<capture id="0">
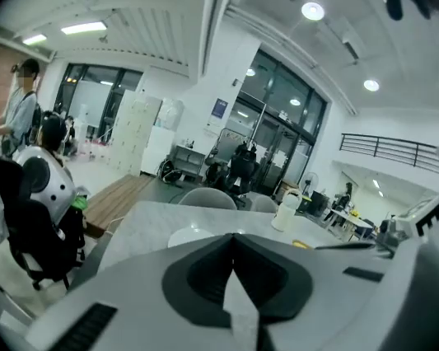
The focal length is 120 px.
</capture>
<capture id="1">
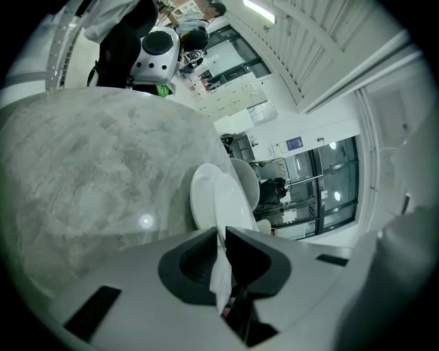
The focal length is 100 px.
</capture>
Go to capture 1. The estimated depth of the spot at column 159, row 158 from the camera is 0.12 metres.
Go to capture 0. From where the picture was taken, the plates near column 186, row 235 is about 0.34 metres away.
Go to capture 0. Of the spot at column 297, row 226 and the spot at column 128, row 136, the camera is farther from the spot at column 128, row 136.
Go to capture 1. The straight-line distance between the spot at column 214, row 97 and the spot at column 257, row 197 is 2.88 metres.
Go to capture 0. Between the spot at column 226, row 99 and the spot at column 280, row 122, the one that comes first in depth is the spot at column 226, row 99.
